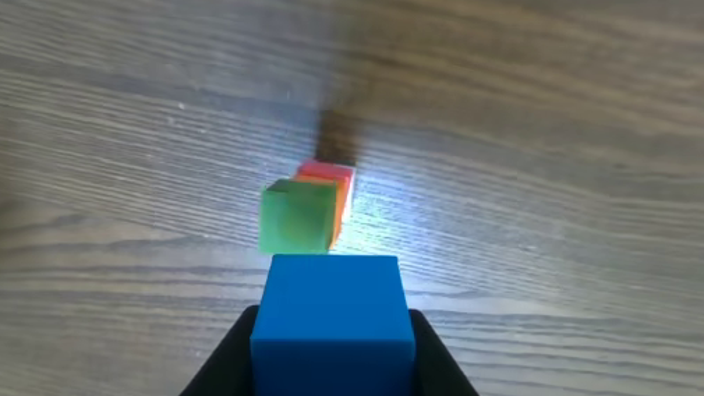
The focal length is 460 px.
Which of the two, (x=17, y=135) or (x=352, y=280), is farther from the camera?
(x=17, y=135)

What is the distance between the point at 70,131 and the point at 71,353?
0.154m

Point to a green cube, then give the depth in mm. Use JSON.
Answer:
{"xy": [296, 216], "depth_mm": 174}

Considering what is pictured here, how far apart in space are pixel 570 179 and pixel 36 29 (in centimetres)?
32.7

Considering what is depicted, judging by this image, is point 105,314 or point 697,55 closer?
point 697,55

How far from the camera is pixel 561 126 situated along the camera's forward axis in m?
0.258

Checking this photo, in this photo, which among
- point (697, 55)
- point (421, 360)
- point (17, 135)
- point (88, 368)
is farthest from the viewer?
point (88, 368)

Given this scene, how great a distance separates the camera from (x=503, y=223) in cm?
27.1

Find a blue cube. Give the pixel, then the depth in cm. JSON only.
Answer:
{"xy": [333, 335], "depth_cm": 7.3}

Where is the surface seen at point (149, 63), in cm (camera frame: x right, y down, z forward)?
(-12.0, -8.0, 26.4)

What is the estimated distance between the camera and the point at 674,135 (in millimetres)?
256

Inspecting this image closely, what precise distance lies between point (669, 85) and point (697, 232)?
84mm

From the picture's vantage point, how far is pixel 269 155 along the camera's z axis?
0.270 meters

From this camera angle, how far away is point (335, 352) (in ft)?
0.237

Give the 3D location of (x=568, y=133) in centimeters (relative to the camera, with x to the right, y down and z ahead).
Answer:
(12.0, -3.6, 25.8)

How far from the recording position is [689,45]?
0.247 m

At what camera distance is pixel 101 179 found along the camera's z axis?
0.917ft

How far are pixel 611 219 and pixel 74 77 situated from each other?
0.328m

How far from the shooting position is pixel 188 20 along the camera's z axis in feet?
0.847
